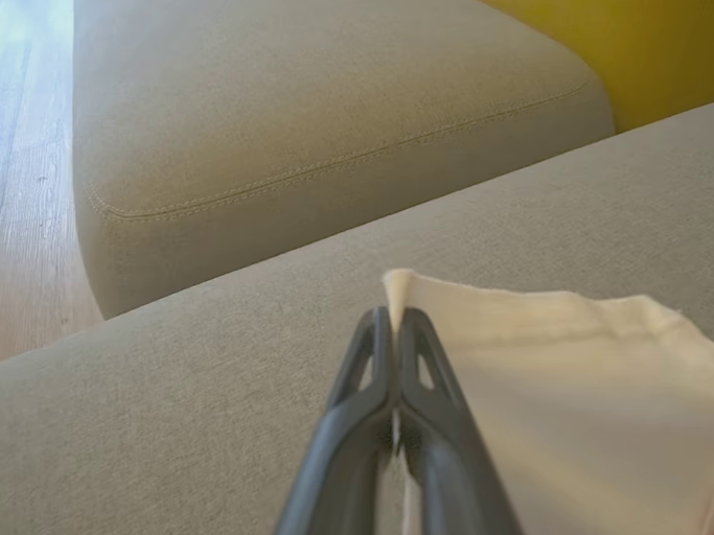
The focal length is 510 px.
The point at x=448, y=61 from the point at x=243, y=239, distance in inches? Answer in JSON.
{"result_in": 11.7}
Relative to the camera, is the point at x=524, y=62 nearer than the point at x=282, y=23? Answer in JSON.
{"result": true}
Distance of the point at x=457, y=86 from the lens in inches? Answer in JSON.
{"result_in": 20.4}
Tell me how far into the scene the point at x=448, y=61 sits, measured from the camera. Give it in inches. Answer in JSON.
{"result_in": 21.6}
